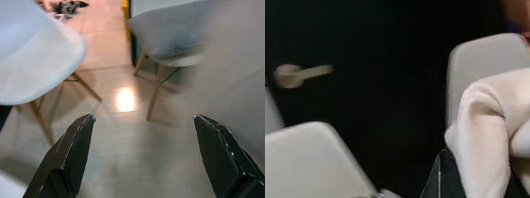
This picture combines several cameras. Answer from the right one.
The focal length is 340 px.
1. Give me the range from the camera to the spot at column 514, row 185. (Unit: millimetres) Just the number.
72
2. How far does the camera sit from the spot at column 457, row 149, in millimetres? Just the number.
83
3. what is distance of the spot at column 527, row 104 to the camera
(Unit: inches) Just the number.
3.4
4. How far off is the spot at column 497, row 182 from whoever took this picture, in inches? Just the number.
2.9
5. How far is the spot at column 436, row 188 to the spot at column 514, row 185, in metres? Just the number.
0.018
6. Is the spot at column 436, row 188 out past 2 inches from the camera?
yes
